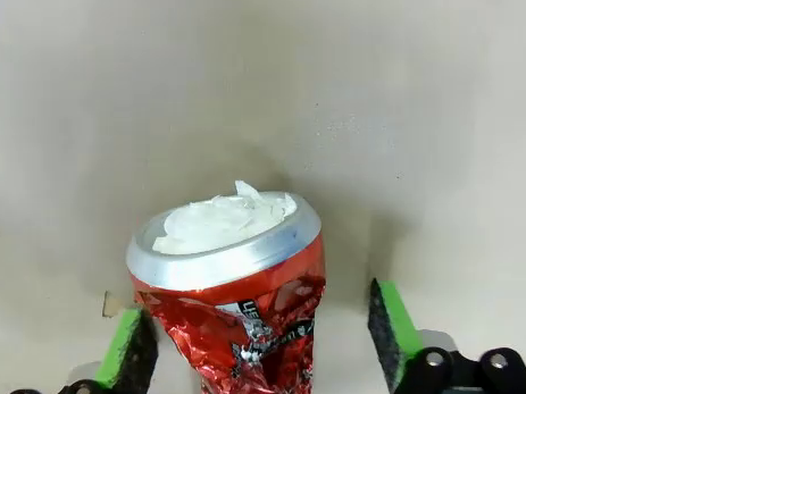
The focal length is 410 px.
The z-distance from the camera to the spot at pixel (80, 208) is 120 millimeters.
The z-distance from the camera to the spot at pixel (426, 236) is 141 millimeters.
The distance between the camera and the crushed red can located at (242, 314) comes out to 90 millimeters.
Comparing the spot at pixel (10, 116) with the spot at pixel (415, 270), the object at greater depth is the spot at pixel (415, 270).
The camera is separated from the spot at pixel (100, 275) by 131 millimeters.
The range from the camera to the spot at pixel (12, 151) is 109 millimeters.
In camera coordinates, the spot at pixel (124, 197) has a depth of 121 millimeters.
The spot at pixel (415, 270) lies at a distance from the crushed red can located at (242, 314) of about 84 millimeters.
